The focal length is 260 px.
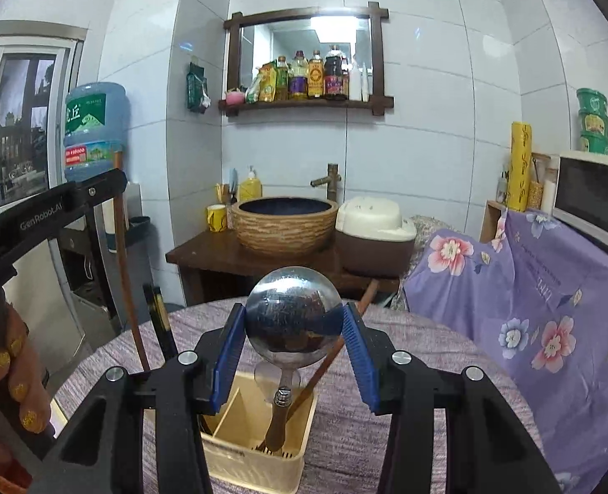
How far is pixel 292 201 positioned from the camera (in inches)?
41.26

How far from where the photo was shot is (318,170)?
3.584 ft

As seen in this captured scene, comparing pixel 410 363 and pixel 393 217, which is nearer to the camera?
pixel 410 363

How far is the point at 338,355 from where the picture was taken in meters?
0.417

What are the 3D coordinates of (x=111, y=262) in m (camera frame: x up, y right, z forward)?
(-0.060, -0.685, 0.726)

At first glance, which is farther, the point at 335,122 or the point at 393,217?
the point at 335,122

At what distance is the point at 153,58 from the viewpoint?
2.117 ft

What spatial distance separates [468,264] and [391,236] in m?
0.252

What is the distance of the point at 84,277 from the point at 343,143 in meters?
1.219

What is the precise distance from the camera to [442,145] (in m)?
0.940

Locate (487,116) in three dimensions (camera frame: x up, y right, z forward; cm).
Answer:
(58.6, 84.2, 83.4)

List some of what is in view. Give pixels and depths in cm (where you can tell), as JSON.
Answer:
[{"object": "round purple-clothed table", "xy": [457, 350], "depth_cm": 39.1}, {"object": "rice cooker", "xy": [373, 233], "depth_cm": 63.7}, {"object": "brown chopstick", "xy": [335, 350]}, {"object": "steel spoon", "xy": [294, 325], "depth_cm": 11.0}, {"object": "woven basin", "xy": [285, 225], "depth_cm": 74.8}, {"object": "yellow holder", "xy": [252, 463]}]

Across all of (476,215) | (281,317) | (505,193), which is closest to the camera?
(281,317)

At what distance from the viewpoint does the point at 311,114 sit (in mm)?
1011

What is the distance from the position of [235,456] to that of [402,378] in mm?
158

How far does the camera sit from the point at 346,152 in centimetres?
104.2

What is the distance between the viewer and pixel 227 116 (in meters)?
1.075

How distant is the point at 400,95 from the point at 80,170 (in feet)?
4.219
